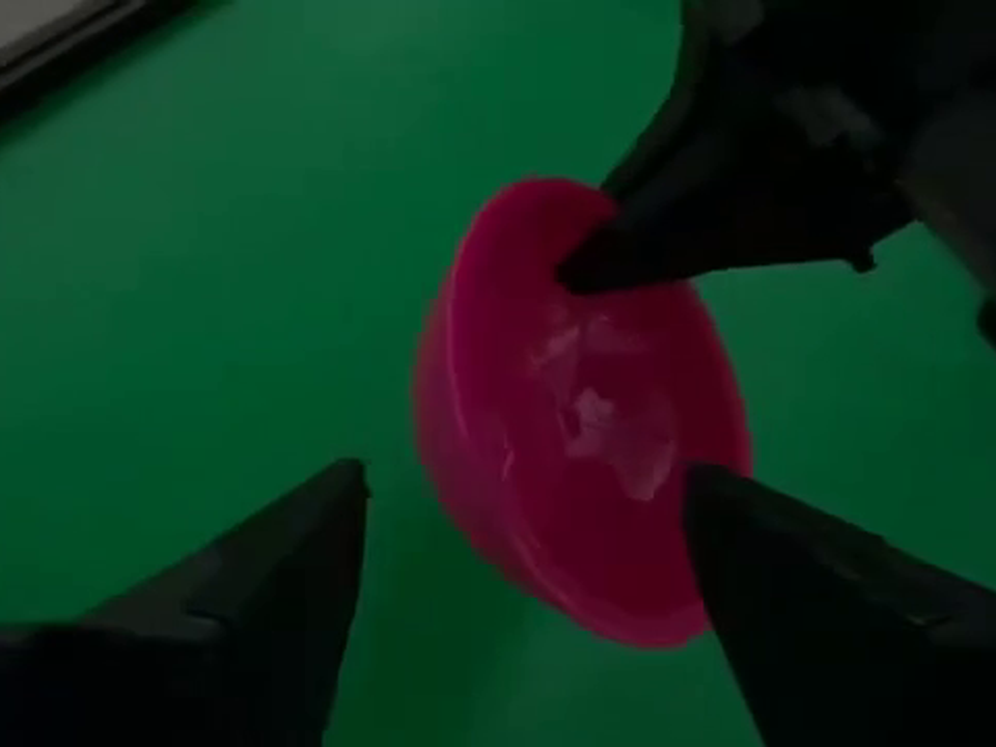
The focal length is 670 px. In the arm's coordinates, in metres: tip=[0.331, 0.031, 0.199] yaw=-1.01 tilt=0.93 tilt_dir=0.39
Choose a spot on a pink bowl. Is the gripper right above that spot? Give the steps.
Pink bowl: at (579, 393)
Where the gripper would land: (495, 551)
Offset right in the picture ≈ 0.037 m
Offset up in the picture ≈ 0.063 m
Picture right, in the arm's axes = (cos(yaw), sin(yaw)) = (cos(-1.01), sin(-1.01)) = (0.532, -0.847)
Picture up, in the arm's axes = (-sin(yaw), cos(yaw)) = (0.847, 0.532)
Move = offset right * picture right + offset up * picture up = 0.037 * (0.532, -0.847) + 0.063 * (0.847, 0.532) = (0.073, 0.002) m
Target = tip + move = (0.331, 0.031) + (0.073, 0.002) = (0.404, 0.033) m
Length of the move = sqrt(0.073^2 + 0.002^2) = 0.073 m
Lined up (within 0.02 m)? 0.073 >= 0.02, so no
